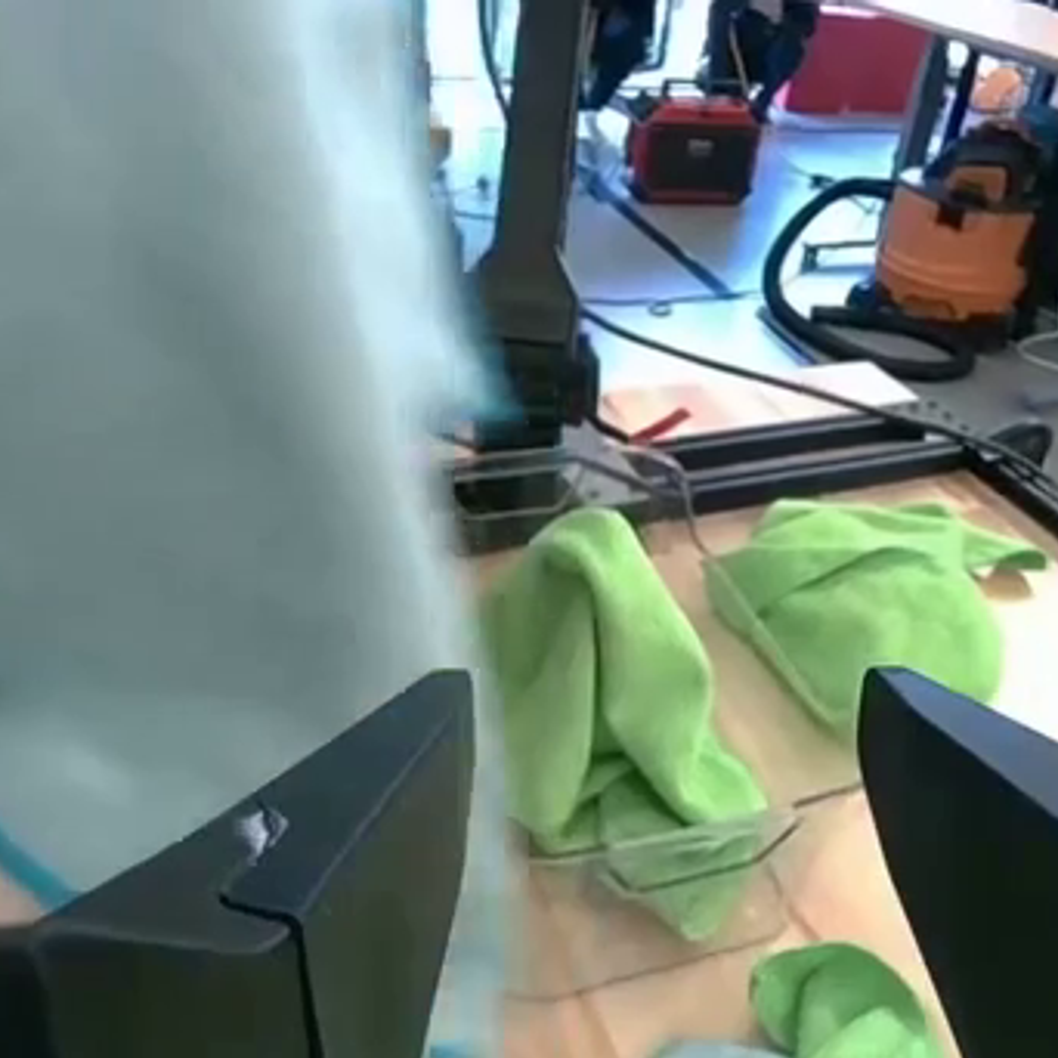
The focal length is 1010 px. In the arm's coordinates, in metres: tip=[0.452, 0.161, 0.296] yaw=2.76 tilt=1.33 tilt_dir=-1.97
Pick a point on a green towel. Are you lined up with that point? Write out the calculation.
Green towel: at (626, 774)
Going straight down, the gripper lands: below the image
Offset right in the image ~ 0.014 m
Offset up in the image ~ 0.234 m
Image right, in the arm's axes = (cos(yaw), sin(yaw)) = (cos(2.76), sin(2.76)) = (-0.928, 0.372)
Image up, in the arm's axes = (-sin(yaw), cos(yaw)) = (-0.372, -0.928)
Move = offset right * image right + offset up * image up = 0.014 * (-0.928, 0.372) + 0.234 * (-0.372, -0.928) = (-0.100, -0.212) m
Goal = tip + move = (0.452, 0.161) + (-0.100, -0.212) = (0.352, -0.051) m
Distance to move = sqrt((-0.100)**2 + (-0.212)**2) = 0.234 m
Lined up (within 0.02 m)? 0.234 >= 0.02, so no
